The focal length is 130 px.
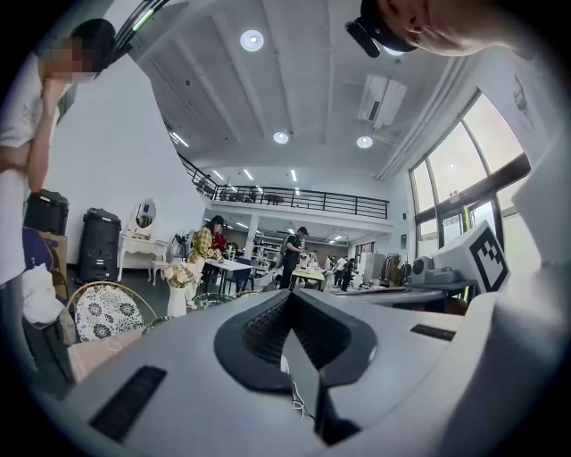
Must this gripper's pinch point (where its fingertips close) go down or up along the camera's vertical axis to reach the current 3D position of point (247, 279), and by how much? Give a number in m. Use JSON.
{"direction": "down", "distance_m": 0.858}

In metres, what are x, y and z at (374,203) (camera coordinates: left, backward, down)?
(-3.440, -4.778, -0.895)

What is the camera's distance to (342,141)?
4355 millimetres

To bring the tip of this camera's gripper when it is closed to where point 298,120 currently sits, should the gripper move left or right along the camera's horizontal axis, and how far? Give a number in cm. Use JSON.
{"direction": "right", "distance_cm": 38.1}

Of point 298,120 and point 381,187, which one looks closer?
point 298,120

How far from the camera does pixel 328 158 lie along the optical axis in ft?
16.345

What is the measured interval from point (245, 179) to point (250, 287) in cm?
550.7

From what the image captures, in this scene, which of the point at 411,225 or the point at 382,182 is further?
the point at 382,182

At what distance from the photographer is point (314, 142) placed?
4.726 meters

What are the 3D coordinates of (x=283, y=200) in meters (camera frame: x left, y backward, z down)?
(0.170, -5.397, -1.025)

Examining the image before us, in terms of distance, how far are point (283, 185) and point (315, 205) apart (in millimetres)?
1928

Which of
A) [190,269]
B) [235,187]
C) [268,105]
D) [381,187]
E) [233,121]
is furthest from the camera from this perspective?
[235,187]

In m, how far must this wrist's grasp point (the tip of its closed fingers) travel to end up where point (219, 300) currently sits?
0.462

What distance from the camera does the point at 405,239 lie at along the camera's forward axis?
11.244 feet

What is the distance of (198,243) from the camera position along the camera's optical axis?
1.641 meters

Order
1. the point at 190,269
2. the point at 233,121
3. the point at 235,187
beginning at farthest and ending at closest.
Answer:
the point at 235,187, the point at 233,121, the point at 190,269

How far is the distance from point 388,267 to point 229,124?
752.0 cm

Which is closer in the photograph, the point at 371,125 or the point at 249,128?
the point at 371,125

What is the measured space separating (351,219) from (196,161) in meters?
7.574

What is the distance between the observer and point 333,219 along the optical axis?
471.9 centimetres

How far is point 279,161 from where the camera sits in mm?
5284

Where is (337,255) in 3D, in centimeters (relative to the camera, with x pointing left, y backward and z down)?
(-264.2, -676.1, 158.8)

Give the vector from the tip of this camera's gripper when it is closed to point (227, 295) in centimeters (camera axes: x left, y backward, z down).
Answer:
(24.5, -35.8, 22.3)

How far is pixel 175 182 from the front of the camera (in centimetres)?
257.0

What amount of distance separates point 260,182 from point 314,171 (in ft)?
8.527

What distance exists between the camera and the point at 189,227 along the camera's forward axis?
126.94 inches

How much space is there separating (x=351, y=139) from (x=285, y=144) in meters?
2.529
